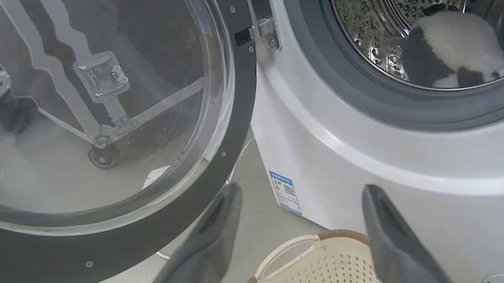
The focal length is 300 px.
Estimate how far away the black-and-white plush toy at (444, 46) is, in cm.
46.4
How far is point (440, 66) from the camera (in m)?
0.492
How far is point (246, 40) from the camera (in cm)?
41.4
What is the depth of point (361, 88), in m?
0.416
